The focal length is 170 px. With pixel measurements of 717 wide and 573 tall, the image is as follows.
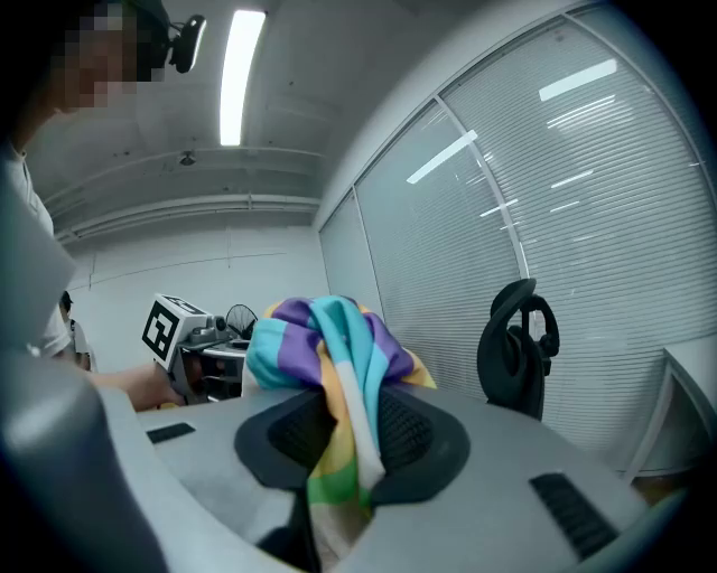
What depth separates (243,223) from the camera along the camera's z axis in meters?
2.072

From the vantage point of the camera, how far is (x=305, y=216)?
2.510m

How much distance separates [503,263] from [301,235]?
245.0 centimetres

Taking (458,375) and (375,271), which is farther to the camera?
(375,271)

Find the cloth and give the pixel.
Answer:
[337,449]

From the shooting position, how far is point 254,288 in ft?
6.628

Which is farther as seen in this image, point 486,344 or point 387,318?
point 387,318

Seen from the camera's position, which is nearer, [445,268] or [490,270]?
[490,270]

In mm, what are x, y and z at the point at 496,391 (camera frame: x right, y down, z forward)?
(184, 135, 169)

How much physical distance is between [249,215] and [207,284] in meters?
1.152

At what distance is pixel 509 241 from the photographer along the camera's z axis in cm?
62.5

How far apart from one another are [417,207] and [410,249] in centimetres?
28.6

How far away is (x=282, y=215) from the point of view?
2.358m

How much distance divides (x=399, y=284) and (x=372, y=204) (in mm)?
752

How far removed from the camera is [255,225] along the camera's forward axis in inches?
84.64

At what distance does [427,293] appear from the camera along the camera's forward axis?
3.516 ft

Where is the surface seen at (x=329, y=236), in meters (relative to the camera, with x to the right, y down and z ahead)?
(-0.385, -0.712, 2.146)

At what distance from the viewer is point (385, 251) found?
133.7 cm
